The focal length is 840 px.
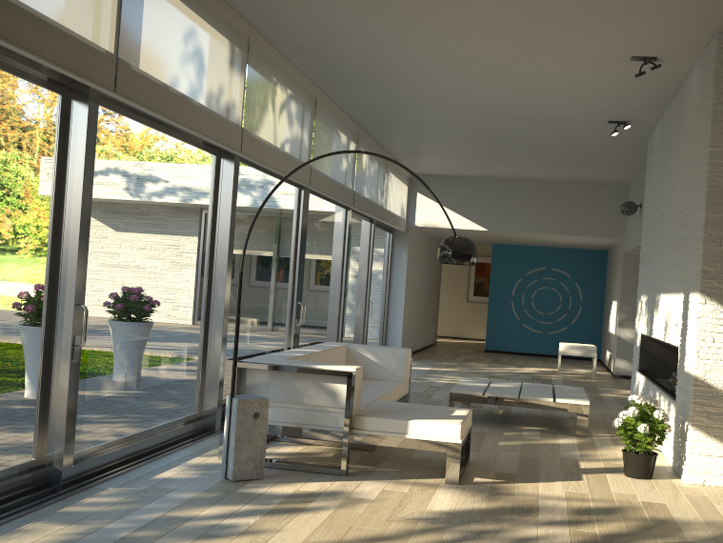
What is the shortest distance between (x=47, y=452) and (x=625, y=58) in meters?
4.86

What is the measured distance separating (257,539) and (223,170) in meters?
3.25

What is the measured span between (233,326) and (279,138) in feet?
5.53

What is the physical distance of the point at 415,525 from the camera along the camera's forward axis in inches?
165

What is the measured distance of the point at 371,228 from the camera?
11.9 m

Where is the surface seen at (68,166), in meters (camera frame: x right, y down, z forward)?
(-1.54, -0.55, 4.54)

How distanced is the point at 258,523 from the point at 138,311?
5.87 ft

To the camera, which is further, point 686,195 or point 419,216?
point 419,216

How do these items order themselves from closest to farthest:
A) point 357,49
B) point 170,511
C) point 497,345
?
1. point 170,511
2. point 357,49
3. point 497,345

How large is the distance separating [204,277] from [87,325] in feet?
5.77

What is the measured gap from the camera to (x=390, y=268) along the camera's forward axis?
13.8m

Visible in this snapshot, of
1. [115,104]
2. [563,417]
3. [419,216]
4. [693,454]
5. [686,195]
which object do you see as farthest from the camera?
[419,216]

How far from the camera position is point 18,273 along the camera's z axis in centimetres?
425

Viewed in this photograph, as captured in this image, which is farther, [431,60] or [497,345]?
[497,345]

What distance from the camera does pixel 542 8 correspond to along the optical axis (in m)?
5.44

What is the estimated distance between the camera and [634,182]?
39.5 ft

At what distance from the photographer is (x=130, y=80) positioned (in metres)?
4.71

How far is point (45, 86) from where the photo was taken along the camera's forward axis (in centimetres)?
436

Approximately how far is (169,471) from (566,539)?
2.36 metres

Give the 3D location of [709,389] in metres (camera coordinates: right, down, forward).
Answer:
(2.33, 0.79, 5.53)

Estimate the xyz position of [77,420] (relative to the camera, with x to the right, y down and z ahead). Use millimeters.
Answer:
(-1546, 814, 4693)

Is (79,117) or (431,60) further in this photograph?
(431,60)

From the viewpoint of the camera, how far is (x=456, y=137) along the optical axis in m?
10.3
